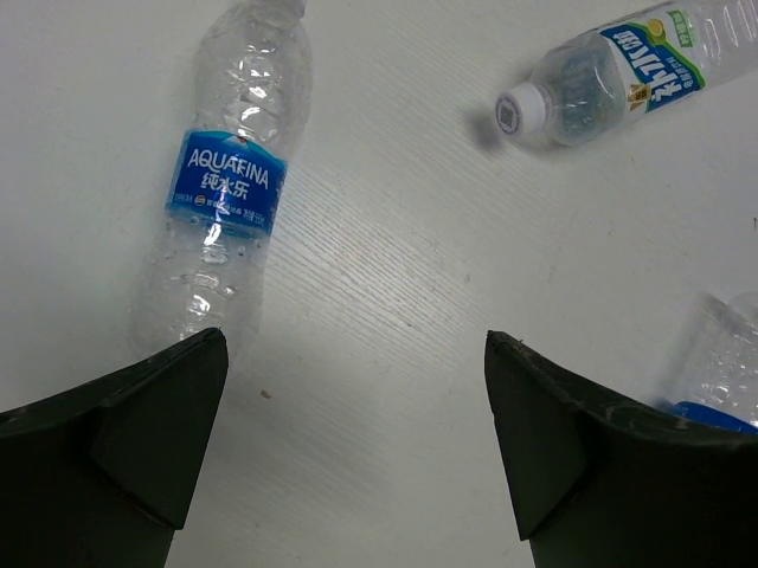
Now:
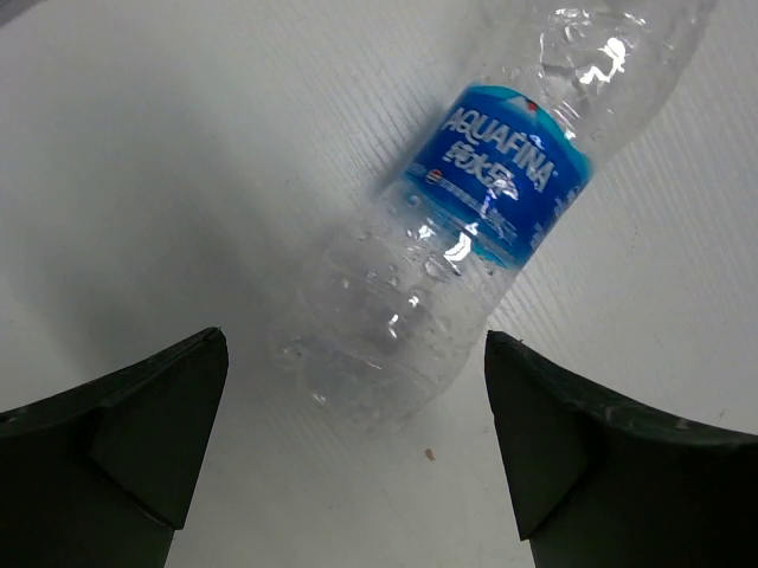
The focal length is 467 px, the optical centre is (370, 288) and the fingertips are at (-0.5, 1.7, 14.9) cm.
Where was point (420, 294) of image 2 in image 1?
[218, 276]
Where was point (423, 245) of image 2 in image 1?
[212, 245]
